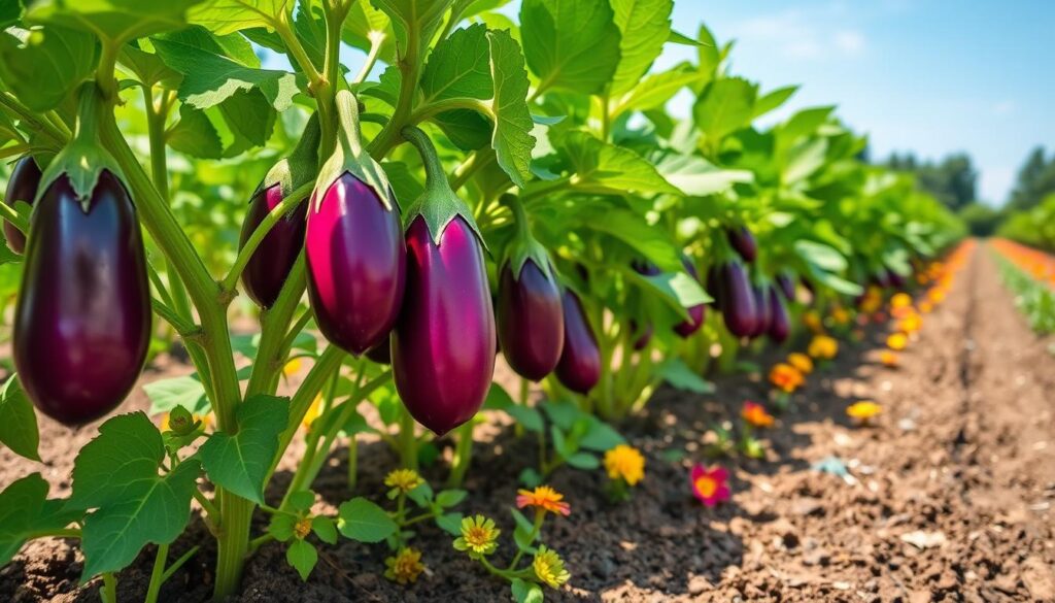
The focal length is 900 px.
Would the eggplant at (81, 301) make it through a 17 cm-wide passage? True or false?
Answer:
True.
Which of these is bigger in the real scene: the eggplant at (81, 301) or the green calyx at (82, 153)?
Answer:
The eggplant.
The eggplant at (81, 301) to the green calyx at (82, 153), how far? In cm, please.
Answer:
Approximately 9.8 cm.
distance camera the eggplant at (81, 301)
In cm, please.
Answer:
Approximately 49.3 cm.
